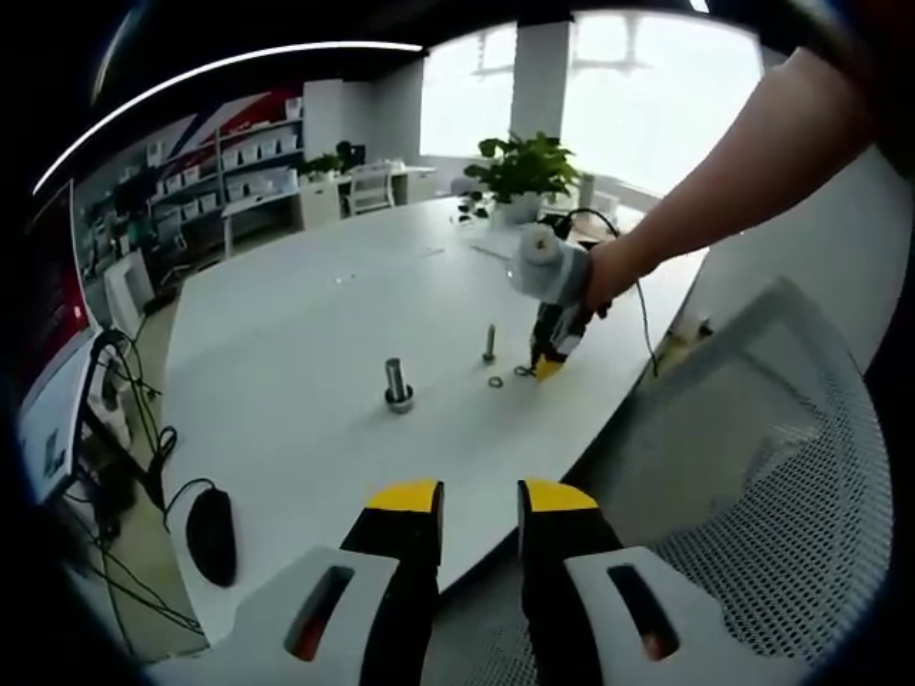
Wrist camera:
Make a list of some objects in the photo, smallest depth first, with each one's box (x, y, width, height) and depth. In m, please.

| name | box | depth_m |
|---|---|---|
| large metal bolt | [385, 357, 28, 57] | 0.341 |
| white desk | [163, 199, 542, 443] | 0.392 |
| green potted plant | [460, 131, 120, 92] | 0.928 |
| white desk | [222, 187, 78, 73] | 2.139 |
| white office chair | [299, 183, 43, 47] | 2.611 |
| green potted plant | [300, 153, 42, 29] | 2.798 |
| white office chair | [349, 164, 46, 52] | 2.902 |

